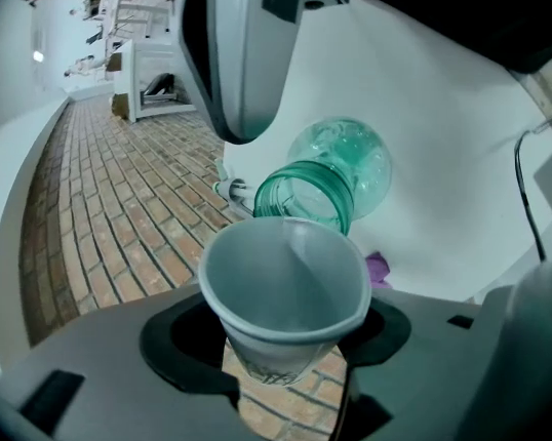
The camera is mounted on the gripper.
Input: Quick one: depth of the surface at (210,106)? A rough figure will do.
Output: roughly 55 millimeters
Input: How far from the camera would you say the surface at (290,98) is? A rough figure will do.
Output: roughly 247 millimeters
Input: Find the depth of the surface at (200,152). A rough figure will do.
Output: roughly 695 millimeters
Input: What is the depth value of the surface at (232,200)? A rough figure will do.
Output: roughly 414 millimeters
